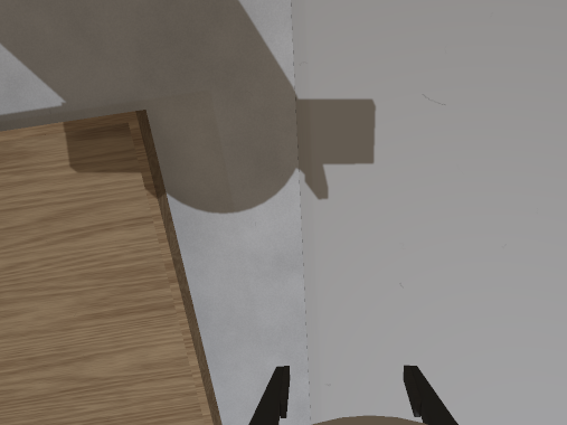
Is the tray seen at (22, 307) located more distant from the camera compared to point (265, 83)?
Yes
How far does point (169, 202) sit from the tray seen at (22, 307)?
Best guess: 3.7 inches.
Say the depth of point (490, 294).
Depth: 9.2 inches.
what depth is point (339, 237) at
That's 9.1 inches.
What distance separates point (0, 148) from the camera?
It's about 8.8 inches away.
